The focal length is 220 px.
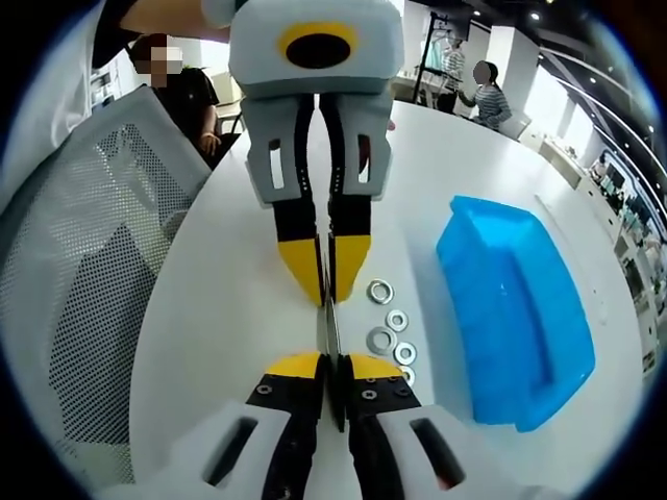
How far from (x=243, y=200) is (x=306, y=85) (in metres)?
0.15

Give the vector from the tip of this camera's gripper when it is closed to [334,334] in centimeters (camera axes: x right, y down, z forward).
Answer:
(-0.5, -1.4, 0.1)

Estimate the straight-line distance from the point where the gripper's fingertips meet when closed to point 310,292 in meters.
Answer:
0.04

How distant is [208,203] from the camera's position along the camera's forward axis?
0.659 ft

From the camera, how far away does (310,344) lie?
0.13 meters

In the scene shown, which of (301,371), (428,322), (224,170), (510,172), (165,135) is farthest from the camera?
(510,172)

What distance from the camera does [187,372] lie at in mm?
104

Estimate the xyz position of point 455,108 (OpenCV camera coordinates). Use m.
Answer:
(1.181, -1.438, 1.561)

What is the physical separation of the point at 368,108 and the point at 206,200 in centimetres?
19.0

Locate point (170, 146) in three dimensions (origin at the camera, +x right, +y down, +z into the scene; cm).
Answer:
(-19.0, -12.6, 17.7)

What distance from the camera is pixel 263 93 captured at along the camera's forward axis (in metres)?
0.08

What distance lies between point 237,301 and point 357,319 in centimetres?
8.4

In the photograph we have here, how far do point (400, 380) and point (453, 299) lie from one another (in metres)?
0.10

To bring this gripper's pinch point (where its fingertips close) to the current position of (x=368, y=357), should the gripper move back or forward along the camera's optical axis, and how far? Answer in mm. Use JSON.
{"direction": "back", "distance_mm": 20}

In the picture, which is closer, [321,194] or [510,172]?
[321,194]

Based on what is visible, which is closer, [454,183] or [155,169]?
[155,169]

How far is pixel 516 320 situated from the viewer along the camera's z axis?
140 millimetres

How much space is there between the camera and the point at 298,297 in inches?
5.80

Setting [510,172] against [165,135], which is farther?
[510,172]

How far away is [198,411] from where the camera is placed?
0.09 metres

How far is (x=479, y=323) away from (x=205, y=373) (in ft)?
0.59

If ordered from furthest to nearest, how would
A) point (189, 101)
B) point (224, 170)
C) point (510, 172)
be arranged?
point (189, 101)
point (510, 172)
point (224, 170)

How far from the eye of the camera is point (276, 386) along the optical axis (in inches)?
2.76

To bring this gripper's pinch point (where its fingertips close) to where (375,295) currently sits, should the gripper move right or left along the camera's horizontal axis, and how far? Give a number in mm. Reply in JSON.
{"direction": "right", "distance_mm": 24}

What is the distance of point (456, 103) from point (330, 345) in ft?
7.94

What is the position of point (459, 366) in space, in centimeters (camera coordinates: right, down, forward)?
(8.6, 7.7, 12.1)

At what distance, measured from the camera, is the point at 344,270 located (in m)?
0.13
